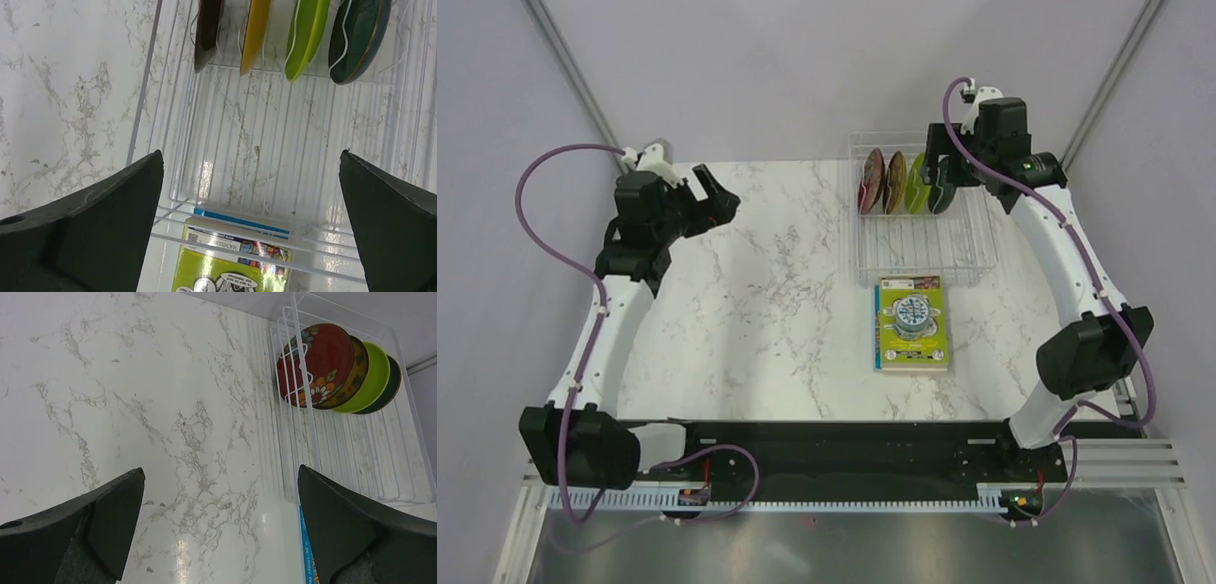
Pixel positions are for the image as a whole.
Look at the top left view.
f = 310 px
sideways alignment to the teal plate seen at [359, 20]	118 millimeters to the right
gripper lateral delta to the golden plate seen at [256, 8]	6 millimeters to the right
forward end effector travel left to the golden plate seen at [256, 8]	196 millimeters
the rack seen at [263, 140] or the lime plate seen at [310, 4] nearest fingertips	the lime plate
